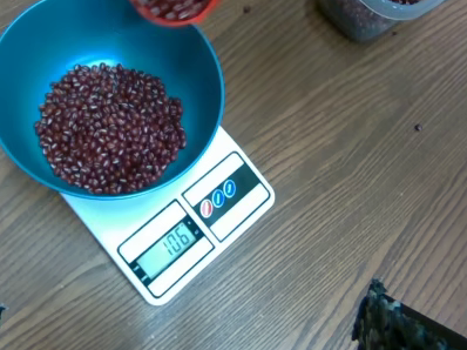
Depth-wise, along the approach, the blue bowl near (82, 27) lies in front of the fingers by 27 centimeters.
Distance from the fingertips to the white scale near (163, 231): 23 centimeters.
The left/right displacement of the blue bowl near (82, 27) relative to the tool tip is 8 centimeters to the left.
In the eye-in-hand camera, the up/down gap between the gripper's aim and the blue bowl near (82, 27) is 4 centimeters up.
